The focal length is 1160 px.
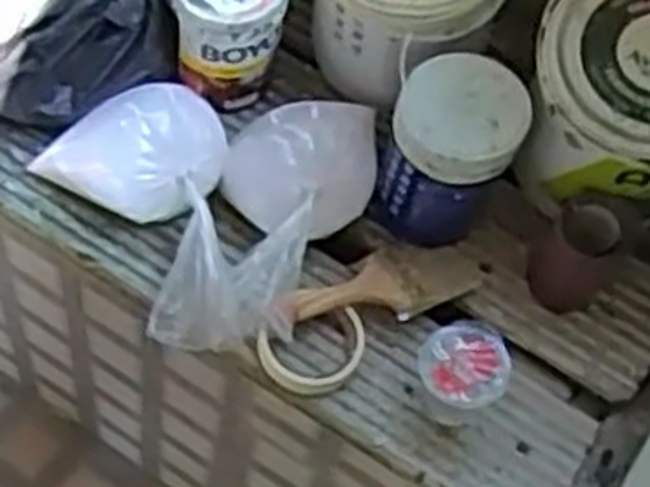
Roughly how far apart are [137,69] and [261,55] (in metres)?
0.122

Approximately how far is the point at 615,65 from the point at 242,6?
1.068 feet

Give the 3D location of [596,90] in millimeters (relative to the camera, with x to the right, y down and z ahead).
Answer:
(218, -124, 1008)

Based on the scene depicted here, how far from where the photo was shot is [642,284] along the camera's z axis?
115.4cm

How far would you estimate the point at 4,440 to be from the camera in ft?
5.088

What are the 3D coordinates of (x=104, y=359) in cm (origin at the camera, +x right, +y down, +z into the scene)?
(-24.8, 13.0, 127.8)

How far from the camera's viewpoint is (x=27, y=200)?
1.115 metres

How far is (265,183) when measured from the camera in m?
1.086

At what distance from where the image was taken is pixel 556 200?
43.74 inches

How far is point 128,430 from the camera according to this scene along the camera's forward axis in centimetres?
145.8

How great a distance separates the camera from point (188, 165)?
3.476ft

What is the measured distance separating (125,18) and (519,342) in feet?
1.560

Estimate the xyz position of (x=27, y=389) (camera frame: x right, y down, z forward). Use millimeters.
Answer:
(-424, 207, 1607)

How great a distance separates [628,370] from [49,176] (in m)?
0.574

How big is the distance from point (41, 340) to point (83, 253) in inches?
12.07

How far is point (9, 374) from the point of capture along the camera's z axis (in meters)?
1.601

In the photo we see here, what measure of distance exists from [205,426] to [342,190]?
1.174 ft

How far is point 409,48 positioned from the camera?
3.549ft
